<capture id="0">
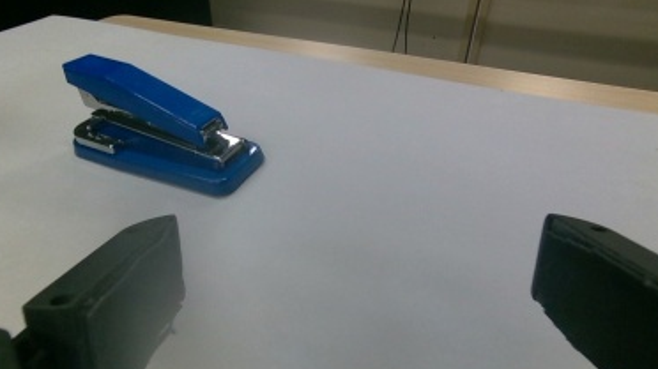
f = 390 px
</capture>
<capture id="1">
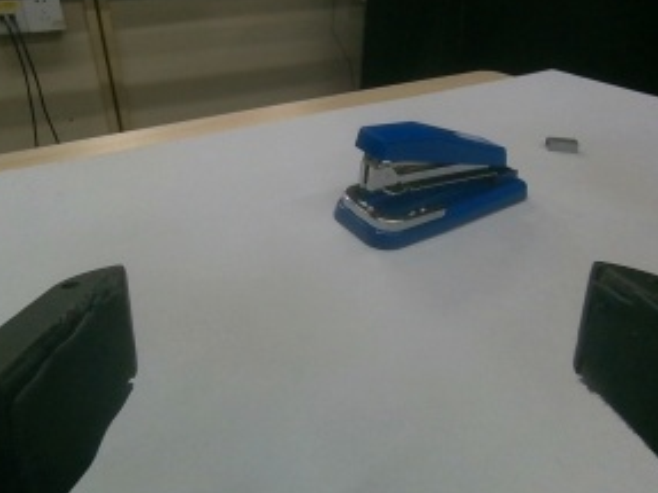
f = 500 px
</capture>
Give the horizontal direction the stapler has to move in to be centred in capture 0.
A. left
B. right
B

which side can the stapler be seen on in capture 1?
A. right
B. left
A

